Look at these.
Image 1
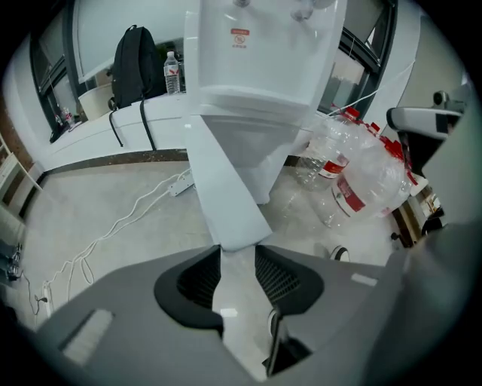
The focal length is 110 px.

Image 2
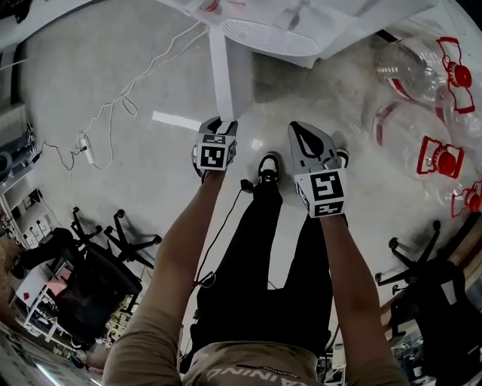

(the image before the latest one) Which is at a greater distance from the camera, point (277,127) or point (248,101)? point (277,127)
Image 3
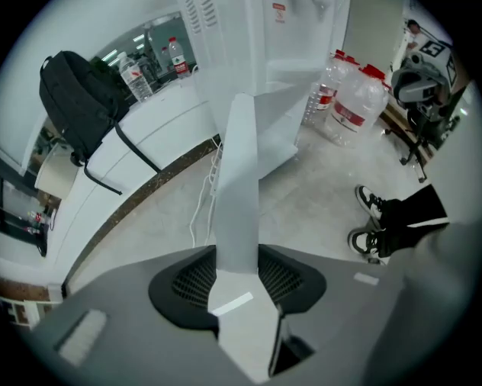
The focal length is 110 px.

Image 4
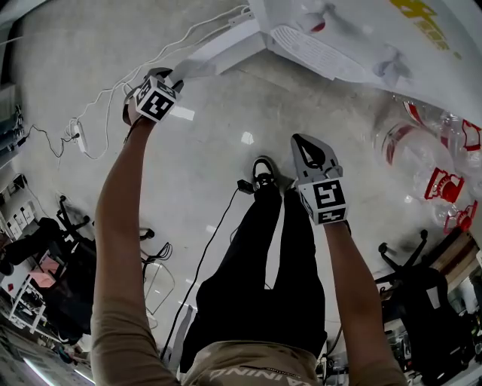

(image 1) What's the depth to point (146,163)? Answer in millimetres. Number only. 660
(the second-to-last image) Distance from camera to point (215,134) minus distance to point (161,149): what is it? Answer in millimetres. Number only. 125
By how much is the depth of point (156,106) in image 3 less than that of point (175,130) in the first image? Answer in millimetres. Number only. 229
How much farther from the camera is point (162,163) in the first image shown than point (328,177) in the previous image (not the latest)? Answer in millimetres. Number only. 153
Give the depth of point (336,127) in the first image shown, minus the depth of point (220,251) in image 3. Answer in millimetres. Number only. 302
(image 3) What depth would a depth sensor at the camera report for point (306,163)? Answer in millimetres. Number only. 562
